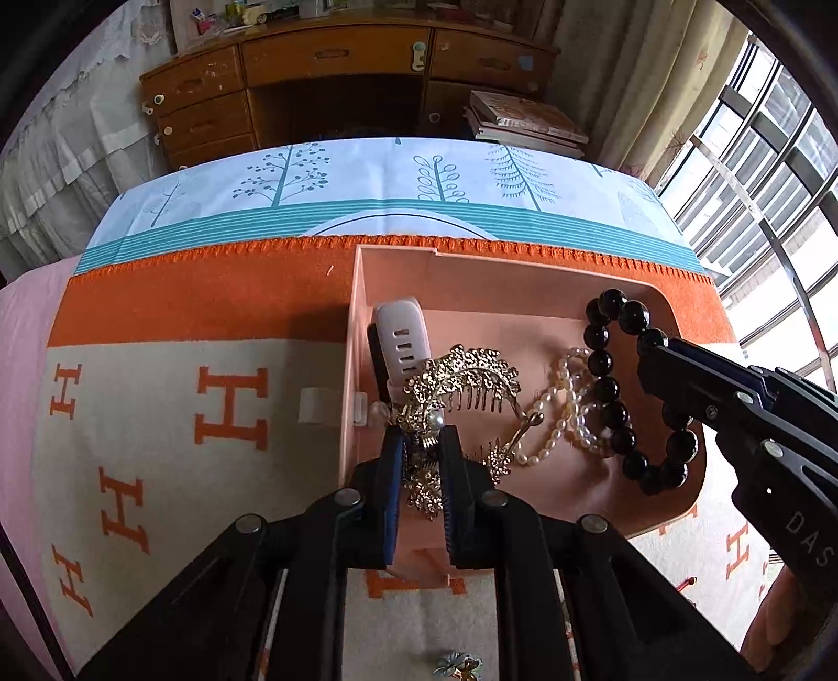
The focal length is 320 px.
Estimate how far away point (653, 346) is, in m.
0.104
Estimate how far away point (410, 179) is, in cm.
23.2
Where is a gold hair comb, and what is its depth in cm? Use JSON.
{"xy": [466, 376], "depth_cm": 13.3}
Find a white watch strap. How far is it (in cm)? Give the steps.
Position in the image: (399, 341)
Endpoints: (383, 355), (429, 346)
Span in the image = √((429 − 383)² + (355 − 346)²) = 47 px
Physical span ≈ 1.9 cm
Depth = focal length × physical span / span in the image = 320 × 1.9 / 47 = 12.9 cm
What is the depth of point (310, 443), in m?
0.145
